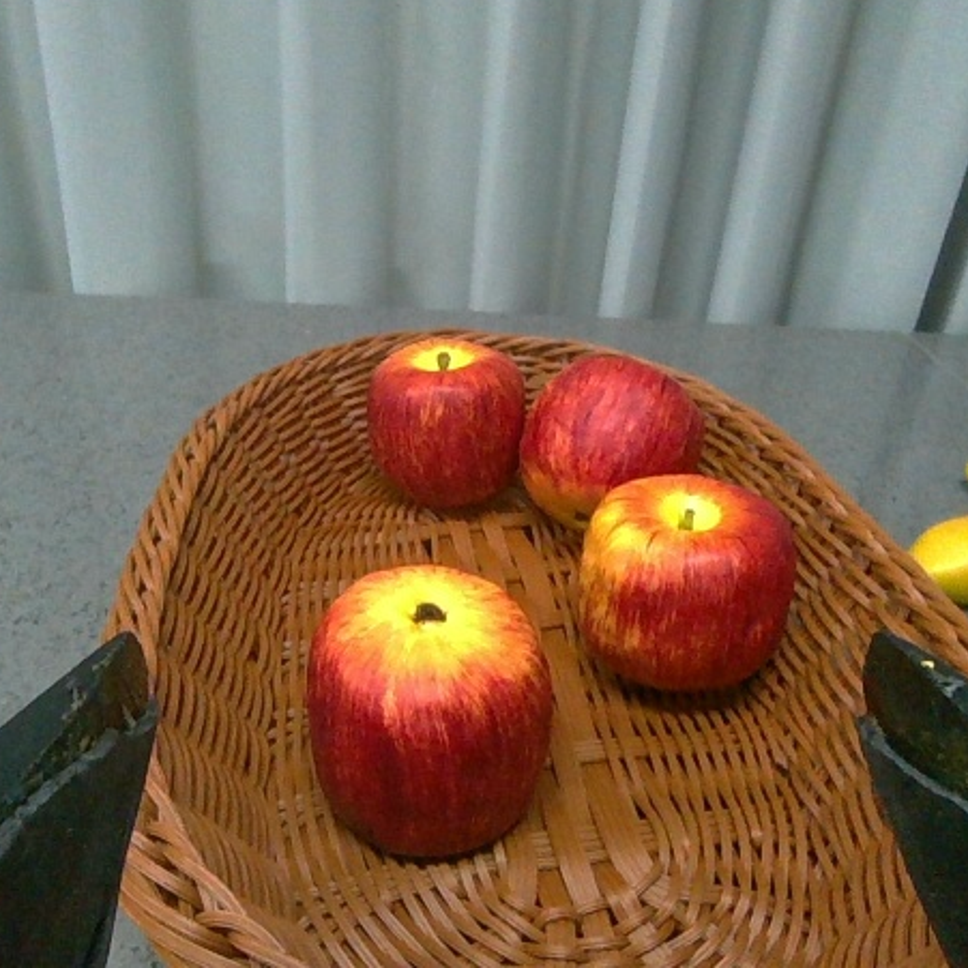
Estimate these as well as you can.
<question>lateral/vertical alignment correction for the red apple at 430,687
I need it in centimeters.</question>
<answer>0.5 centimeters left / 8.3 centimeters down</answer>
<question>If I want the fingers aimed exactly at the banana basket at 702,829, how do I shift them without going forward (centimeters)?</question>
<answer>7.4 centimeters right / 14.3 centimeters down</answer>
<question>Along the line the hand is pointing, how far ahead of the fingertips does the red apple at 430,687 lie (centimeters)?</question>
<answer>7.7 centimeters</answer>
<question>how far till the fingertips are even with the banana basket
I need it in centimeters.</question>
<answer>8.2 centimeters</answer>
